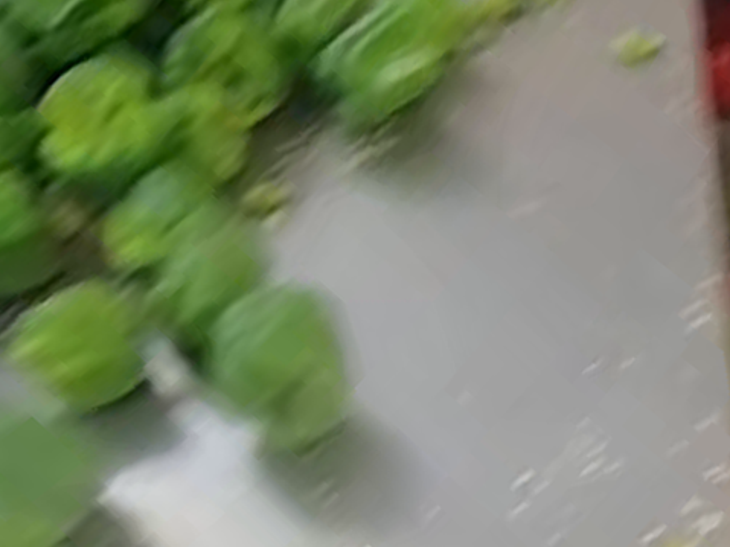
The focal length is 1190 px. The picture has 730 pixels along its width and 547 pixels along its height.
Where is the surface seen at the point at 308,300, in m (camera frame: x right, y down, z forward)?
(-0.035, 0.017, 0.748)

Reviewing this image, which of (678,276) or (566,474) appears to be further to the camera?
(678,276)

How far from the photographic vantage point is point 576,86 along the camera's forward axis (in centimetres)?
98.5

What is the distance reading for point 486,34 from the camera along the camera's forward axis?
1086 mm

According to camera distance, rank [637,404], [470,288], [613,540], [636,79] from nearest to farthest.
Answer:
1. [613,540]
2. [637,404]
3. [470,288]
4. [636,79]

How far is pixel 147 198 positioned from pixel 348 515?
310mm

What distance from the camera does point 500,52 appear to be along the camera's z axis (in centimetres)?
106.3

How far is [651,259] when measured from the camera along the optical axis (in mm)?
821

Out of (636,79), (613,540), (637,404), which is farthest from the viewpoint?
(636,79)

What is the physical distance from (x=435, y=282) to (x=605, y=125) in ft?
0.69

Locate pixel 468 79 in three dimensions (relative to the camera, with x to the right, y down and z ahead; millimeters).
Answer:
(90, -167, 1028)

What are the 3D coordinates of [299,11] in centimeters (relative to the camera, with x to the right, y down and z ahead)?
(-5.7, -22.8, 104.0)

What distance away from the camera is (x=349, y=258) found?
86.8 centimetres

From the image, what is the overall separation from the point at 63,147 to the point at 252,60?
187 mm

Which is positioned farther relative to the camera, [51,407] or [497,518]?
[51,407]

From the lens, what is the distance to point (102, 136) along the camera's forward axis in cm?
88.4

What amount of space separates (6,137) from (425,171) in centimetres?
31.9

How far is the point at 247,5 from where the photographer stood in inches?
40.55

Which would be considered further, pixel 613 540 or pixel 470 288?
pixel 470 288

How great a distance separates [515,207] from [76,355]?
0.34m

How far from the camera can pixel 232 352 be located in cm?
72.2

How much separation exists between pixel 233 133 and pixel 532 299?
301 mm

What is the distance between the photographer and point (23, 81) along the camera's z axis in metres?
0.95
